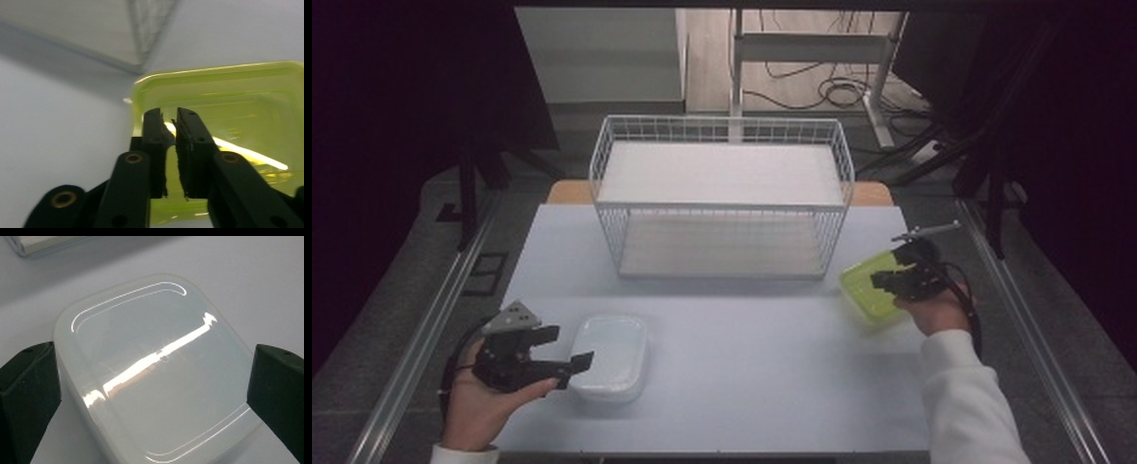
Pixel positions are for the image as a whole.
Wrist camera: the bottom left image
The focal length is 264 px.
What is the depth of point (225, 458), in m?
0.20
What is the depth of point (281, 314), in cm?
28.3
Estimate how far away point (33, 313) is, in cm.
23.2
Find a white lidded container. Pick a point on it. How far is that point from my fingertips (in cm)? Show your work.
Where the fingertips would meet: at (148, 354), depth ~ 10.8 cm
White lidded container: at (153, 378), depth ~ 15.2 cm
Ahead = object depth - fingertip depth = 15.2 - 10.8 = 4.4 cm
Right of the fingertips ~ 0.5 cm
Down from the fingertips ~ 1.2 cm
Distance = sqrt(ahead**2 + right**2 + down**2) = sqrt(4.4**2 + 0.5**2 + 1.2**2) = 4.6 cm
